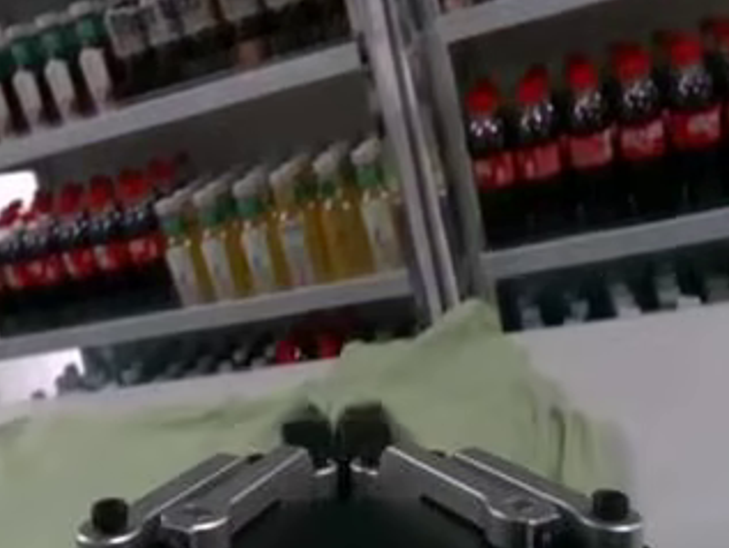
which is nearer, the spot at pixel <635, 123> or the shirt near <44, 484>
Of the shirt near <44, 484> and the spot at pixel <635, 123>, the one nearer the lens is the shirt near <44, 484>.
Pick the nearer of the spot at pixel <196, 397> and the spot at pixel <318, 229>.
Comparing the spot at pixel <196, 397> and the spot at pixel <318, 229>, the smaller distance from the camera belongs to the spot at pixel <196, 397>.
Estimate the true distance between the shirt near <44, 484> and the spot at pixel <332, 291>.
The actual distance between the shirt near <44, 484> and the spot at pixel <332, 291> is close to 0.70 metres.
How far back from the lens is the spot at pixel <152, 203>?
The camera is separated from the spot at pixel <152, 203> by 1.33 metres.
Range to the spot at pixel <118, 268>?
The estimated depth of the spot at pixel <118, 268> from the camera is 1.35 metres.
Depth to the spot at pixel <332, 291>, please.
The spot at pixel <332, 291> appears at a camera distance of 1.23 metres.
how far between the spot at pixel <635, 123> and the spot at pixel <318, 229>
The segment joining the spot at pixel <635, 123> and the spot at pixel <318, 229> has a length of 0.50 metres.
How far is the spot at pixel <118, 268> located from the spot at pixel <171, 311>?
The Euclidean distance from the spot at pixel <118, 268> to the spot at pixel <171, 311> measures 0.13 metres.
